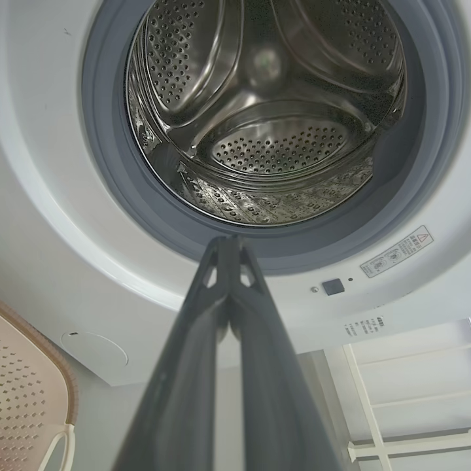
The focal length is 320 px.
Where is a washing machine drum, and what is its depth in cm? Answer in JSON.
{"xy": [269, 90], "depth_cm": 63.2}
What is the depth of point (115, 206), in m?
0.37
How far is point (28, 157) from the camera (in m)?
0.34
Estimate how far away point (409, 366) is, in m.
1.99
